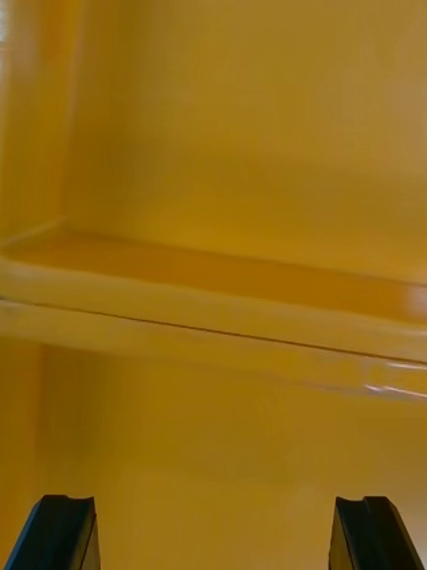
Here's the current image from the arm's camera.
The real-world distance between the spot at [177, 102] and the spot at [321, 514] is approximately 8.9 in.
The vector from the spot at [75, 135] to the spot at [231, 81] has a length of 3.1 in.
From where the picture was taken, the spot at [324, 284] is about 9.5 in away.
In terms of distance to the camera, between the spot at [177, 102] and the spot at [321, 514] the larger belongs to the spot at [321, 514].
